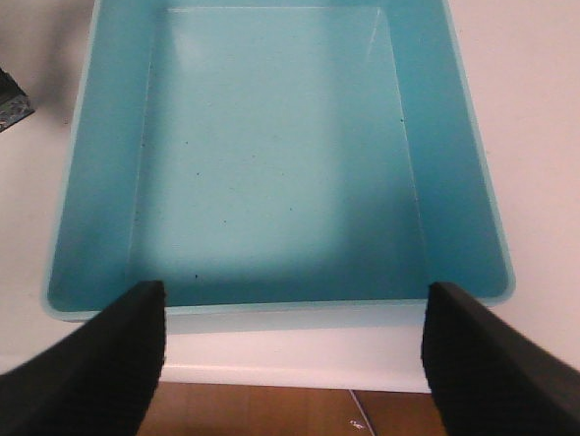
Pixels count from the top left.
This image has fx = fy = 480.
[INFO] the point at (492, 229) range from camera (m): 0.263
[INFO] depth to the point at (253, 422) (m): 1.002
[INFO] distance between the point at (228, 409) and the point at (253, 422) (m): 0.056
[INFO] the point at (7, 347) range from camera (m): 0.332
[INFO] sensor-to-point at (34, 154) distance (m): 0.390
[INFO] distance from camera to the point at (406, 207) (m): 0.369
